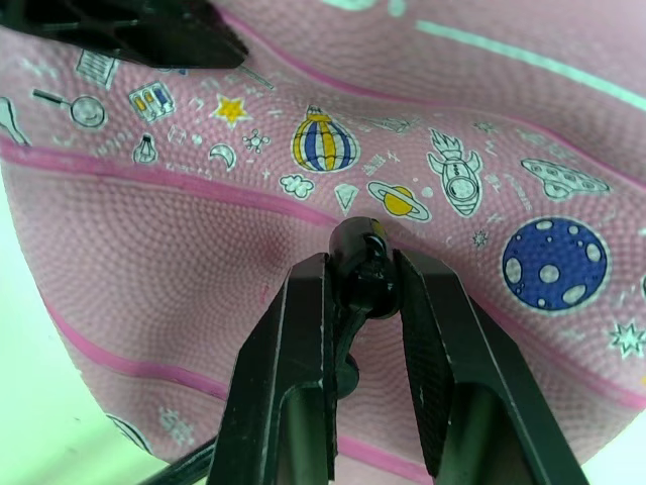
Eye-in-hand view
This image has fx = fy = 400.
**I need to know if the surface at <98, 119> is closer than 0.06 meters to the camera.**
no

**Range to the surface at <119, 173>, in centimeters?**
8.7 centimeters

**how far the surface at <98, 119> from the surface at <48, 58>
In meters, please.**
0.013 meters

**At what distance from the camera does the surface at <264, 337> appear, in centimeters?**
6.7 centimeters

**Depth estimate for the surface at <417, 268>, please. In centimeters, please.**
8.3 centimeters

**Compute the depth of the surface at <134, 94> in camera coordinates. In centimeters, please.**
8.3 centimeters

